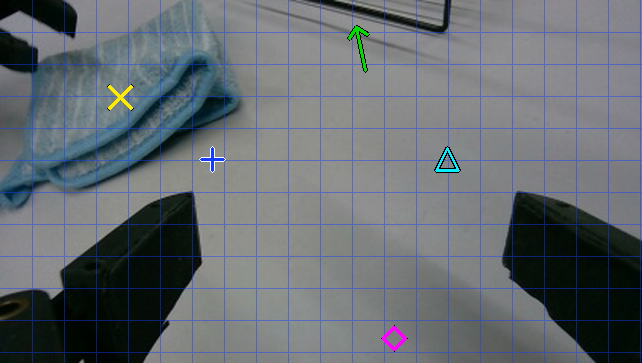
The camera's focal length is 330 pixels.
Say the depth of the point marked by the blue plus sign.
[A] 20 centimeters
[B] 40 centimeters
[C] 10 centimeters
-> A
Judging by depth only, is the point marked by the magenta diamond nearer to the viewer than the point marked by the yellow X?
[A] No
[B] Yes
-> B
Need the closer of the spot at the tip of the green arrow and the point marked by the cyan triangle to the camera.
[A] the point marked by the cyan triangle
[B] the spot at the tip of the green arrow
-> A
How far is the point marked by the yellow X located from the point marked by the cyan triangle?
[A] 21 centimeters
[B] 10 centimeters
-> A
